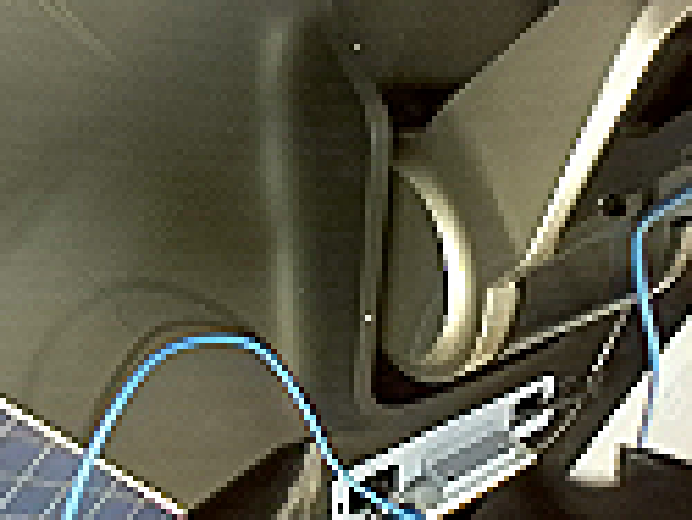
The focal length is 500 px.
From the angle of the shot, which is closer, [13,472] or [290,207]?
[290,207]

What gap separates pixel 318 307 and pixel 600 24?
0.172 m

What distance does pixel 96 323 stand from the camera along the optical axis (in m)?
0.217

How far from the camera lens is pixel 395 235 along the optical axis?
0.234 metres

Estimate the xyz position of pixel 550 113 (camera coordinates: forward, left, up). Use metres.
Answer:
(0.171, -0.072, 0.051)

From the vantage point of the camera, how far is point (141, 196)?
21.2cm

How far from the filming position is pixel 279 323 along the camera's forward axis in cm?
26.1

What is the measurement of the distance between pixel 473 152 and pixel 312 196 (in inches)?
3.06

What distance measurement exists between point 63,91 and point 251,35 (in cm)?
7.7

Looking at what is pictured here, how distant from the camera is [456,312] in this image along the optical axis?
0.211m

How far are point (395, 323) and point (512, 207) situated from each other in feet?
0.292

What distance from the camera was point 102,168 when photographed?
0.203 metres

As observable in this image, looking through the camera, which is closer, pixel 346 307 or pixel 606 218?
pixel 606 218

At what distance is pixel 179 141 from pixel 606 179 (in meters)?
0.168

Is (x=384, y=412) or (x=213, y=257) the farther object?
(x=384, y=412)

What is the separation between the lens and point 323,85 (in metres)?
0.219

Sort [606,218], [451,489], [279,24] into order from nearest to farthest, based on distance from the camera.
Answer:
[606,218] → [279,24] → [451,489]

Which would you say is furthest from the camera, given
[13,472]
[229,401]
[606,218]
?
[13,472]

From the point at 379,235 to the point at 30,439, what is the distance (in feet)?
1.754

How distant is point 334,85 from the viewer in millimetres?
216

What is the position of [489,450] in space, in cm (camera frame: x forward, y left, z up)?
(37.0, -11.0, -14.6)

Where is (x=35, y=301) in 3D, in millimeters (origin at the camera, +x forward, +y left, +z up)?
(203, 124, -17)

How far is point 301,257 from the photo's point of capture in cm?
24.9
